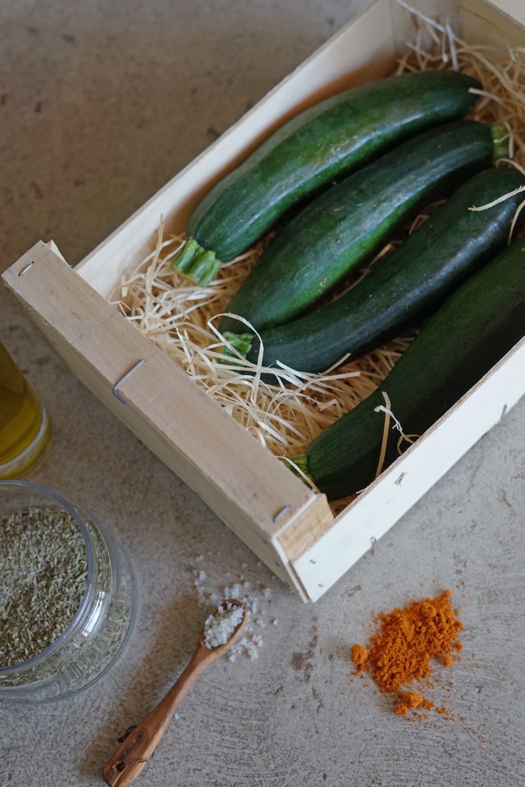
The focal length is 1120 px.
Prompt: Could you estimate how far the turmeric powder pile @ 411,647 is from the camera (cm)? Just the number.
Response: 58.6

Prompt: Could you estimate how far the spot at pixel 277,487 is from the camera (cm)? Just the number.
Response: 50.0

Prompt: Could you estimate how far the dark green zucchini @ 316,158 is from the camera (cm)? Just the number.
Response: 62.7

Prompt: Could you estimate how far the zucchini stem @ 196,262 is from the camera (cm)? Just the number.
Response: 62.7

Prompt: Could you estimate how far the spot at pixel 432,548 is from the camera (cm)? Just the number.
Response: 61.1

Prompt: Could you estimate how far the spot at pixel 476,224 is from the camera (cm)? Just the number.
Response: 60.3

